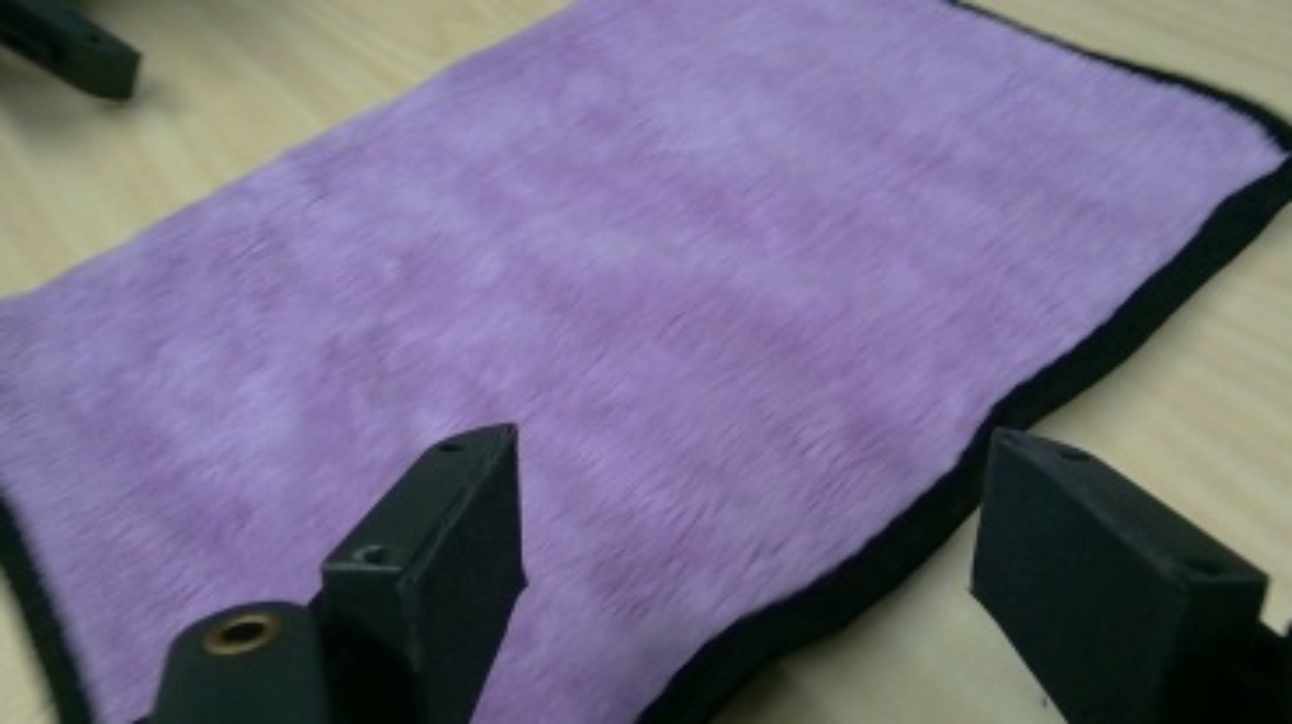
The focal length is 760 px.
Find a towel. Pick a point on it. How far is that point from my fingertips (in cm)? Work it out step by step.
Where the fingertips would meet: at (734, 463), depth ≈ 11.2 cm
Towel: at (670, 299), depth ≈ 18.0 cm
Ahead = object depth − fingertip depth = 18.0 − 11.2 = 6.8 cm
Right of the fingertips ≈ -1.0 cm
Down from the fingertips ≈ -3.5 cm
Distance = √(ahead² + right² + down²) = √(6.8² + (-1.0)² + (-3.5)²) = 7.7 cm
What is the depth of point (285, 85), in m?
0.258
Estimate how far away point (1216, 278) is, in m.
0.184
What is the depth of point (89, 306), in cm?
19.4
